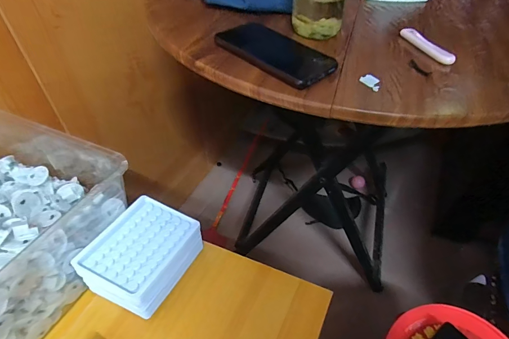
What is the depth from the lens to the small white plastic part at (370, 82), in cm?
40.0
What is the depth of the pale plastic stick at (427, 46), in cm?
45.6
